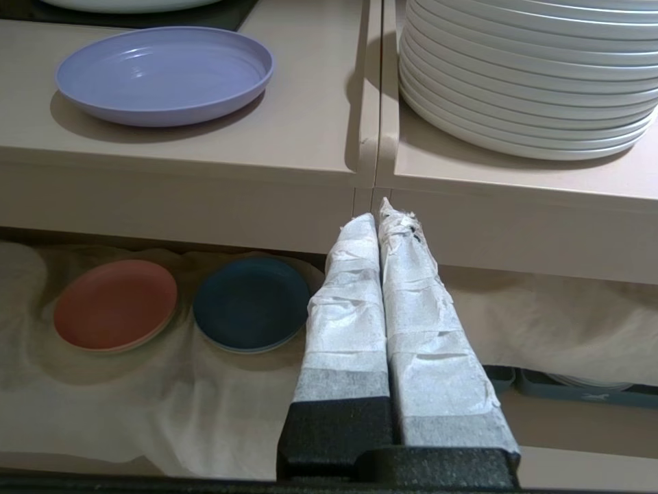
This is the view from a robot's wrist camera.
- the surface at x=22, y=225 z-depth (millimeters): 422
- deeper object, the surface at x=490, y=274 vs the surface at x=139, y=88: surface at x=490, y=274
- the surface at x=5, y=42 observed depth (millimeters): 486
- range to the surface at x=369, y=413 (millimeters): 75
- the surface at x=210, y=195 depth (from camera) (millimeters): 372
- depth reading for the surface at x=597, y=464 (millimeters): 682
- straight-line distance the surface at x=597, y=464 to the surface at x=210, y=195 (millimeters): 724
